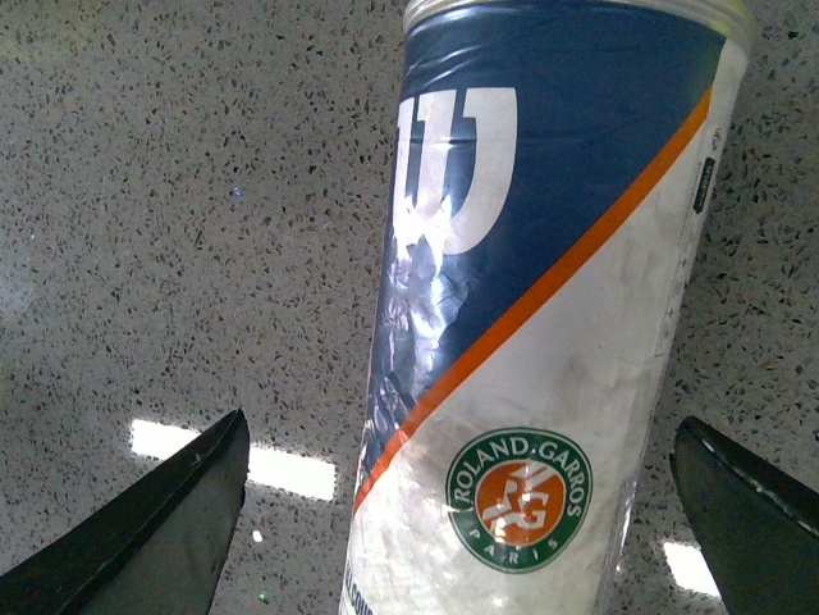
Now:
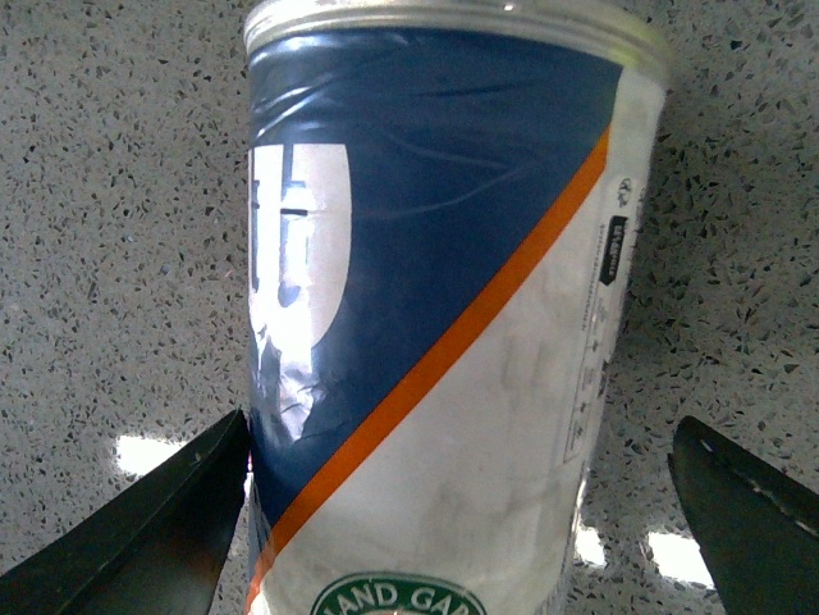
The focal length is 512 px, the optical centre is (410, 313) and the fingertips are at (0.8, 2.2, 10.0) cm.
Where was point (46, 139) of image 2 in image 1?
[168, 103]
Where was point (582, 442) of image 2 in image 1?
[667, 345]
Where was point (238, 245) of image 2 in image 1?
[337, 200]
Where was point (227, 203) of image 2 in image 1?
[329, 162]
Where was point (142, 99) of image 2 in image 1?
[258, 69]
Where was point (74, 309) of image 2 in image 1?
[181, 255]
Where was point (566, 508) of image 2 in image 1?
[650, 399]
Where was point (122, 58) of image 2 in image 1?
[243, 33]
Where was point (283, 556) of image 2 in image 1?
[426, 423]
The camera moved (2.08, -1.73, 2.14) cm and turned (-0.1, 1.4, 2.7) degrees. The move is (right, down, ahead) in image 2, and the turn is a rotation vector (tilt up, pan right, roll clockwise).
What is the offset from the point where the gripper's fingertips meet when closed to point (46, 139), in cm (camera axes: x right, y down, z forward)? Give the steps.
Same point in image 1: (168, 103)
Lens distortion: small
Without the rotation = (168, 103) rotated by (0.1, -1.4, -2.7) degrees = (143, 111)
Shift in x = 143 - 46 = 97 px
Pixels from centre = 143 - 410 = -267 px
Depth = (focal length * move right - pixels from centre * move ahead) / shift = (512 * 2.08 - (-267) * 2.14) / 97 = (1064.96 - (-571.38)) / 97 = 1636.34 / 97 = 16.9 cm
Right of the camera: about -12.2 cm
Down from the camera: about -5.8 cm
From the fingertips = (right, down, depth) - fingertips = (-12.2, -5.8, 16.9) - (0.8, 2.2, 10.0) = (-13.0, -8.0, 6.9) cm
Between the fingers? no
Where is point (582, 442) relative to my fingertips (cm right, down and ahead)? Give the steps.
Same point in image 1: (667, 345)
Lens distortion: small
Without the rotation = (667, 345) rotated by (0.1, -1.4, -2.7) degrees = (653, 332)
Shift in y = 332 - 442 = -110 px
Pixels from centre = 332 - 313 = 19 px
Depth = (focal length * move down - pixels from centre * move ahead) / shift = (512 * (-1.73) - 19 * 2.14) / (-110) = (-885.76 - 40.66) / (-110) = -926.42 / (-110) = 8.4 cm
Right of the camera = (x - centre x) * depth / focal length = (582 - 410) * 8.4 / 512 = 2.8 cm
Down from the camera = (y - centre y) * depth / focal length = (442 - 313) * 8.4 / 512 = 2.1 cm
From the fingertips = (right, down, depth) - fingertips = (2.8, 2.1, 8.4) - (0.8, 2.2, 10.0) = (2.0, -0.1, -1.6) cm
Between the fingers? maybe
